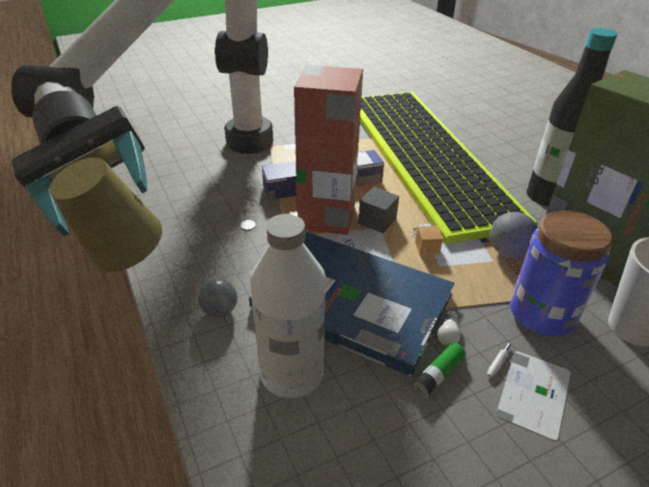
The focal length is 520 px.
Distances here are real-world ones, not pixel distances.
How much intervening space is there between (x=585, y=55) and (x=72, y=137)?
0.587m

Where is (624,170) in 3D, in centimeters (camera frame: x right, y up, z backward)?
(31.8, 7.7, -56.4)

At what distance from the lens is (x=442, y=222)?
691 millimetres

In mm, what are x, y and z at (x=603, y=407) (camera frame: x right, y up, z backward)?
(261, -153, -498)

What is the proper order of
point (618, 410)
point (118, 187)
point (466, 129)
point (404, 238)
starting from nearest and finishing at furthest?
point (118, 187), point (618, 410), point (404, 238), point (466, 129)

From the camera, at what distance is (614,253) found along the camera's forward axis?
2.002 ft

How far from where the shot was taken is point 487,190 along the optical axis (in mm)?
745

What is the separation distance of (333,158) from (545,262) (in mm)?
259

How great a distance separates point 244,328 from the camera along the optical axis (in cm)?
56.6

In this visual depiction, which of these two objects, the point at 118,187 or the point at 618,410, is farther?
the point at 618,410

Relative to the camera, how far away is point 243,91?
80.3cm

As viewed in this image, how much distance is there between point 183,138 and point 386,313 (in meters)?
0.524

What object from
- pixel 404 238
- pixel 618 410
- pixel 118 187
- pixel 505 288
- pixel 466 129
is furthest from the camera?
pixel 466 129

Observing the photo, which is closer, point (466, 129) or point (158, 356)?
point (158, 356)

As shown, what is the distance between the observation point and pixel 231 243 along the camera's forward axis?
678 millimetres

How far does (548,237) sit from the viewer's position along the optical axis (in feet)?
1.646

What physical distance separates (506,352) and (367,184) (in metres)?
0.340

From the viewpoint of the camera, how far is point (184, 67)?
115.0cm

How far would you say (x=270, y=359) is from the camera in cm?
46.9

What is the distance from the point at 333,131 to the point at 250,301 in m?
0.215

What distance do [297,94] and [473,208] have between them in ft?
0.963

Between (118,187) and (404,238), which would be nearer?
(118,187)

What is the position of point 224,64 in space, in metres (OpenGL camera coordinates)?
(-0.149, 0.266, -0.773)
